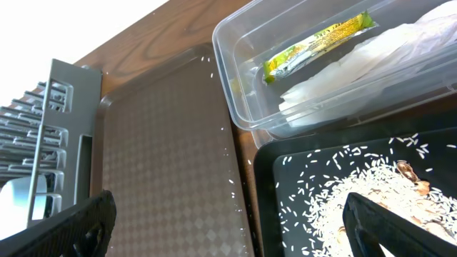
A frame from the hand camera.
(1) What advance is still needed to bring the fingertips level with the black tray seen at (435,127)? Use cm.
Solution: In the pointing direction, the distance still to close between the jaws and the black tray seen at (435,127) is 12.9 cm.
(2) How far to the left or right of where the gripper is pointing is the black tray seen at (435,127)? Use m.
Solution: The lateral shift required before the jaws line up with the black tray seen at (435,127) is 0.199 m to the right.
